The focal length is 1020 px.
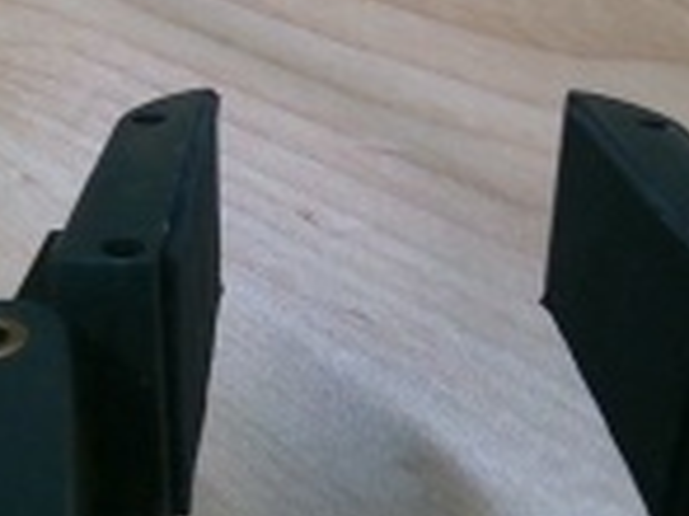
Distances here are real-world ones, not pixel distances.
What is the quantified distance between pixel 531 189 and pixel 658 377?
0.228ft

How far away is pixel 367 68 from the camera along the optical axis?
159 millimetres

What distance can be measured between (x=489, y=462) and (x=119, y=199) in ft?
0.220

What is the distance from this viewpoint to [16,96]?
150mm

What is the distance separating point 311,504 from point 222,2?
0.268ft

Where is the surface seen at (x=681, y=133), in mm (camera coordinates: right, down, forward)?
(30, -11, 93)

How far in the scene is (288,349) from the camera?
0.134 m

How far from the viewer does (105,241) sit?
7.5 centimetres

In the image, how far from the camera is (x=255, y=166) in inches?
5.81

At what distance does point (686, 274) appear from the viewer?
0.254 feet

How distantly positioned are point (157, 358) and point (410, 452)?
60 millimetres

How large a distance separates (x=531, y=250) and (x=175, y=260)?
78mm

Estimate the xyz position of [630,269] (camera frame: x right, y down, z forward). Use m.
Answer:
(0.024, 0.001, 0.088)

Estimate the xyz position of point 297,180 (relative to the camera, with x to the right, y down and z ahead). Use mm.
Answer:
(-7, -11, 147)

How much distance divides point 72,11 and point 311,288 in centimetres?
6.2

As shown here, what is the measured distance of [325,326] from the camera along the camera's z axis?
136 millimetres

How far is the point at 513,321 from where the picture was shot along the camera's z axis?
0.139 m

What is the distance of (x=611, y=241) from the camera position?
91 millimetres
